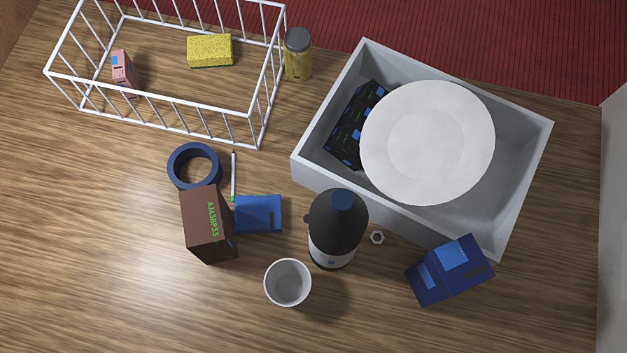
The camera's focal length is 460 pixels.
Input: Tell me how much more distant the nut at pixel (379, 234) is than the bottle at pixel (336, 227).
[A] 4.8 in
[B] 10.2 in
Output: [B] 10.2 in
Input: So how far away from us is the jar at pixel (297, 53) in this picture?
[A] 168.0 in
[B] 361.3 in
[C] 36.3 in
[D] 78.1 in
Output: [C] 36.3 in
Input: Identify the one closer to the camera: the point at (334, 232) or the point at (510, 40).
[A] the point at (510, 40)
[B] the point at (334, 232)
Output: [B] the point at (334, 232)
Input: What's the spatial distance between the jar at pixel (297, 53) and the nut at pixel (379, 234)?
[A] 28.7 in
[B] 15.6 in
Output: [B] 15.6 in
